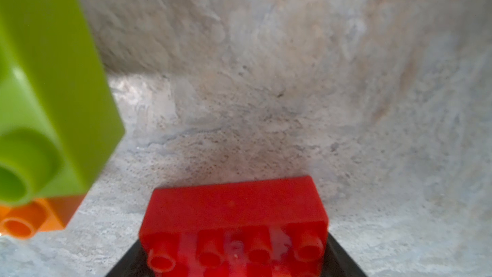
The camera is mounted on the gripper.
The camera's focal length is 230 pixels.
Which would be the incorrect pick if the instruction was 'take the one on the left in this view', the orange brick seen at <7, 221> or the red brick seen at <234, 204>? the red brick
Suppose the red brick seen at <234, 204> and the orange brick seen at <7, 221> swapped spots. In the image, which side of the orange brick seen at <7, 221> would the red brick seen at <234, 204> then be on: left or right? left
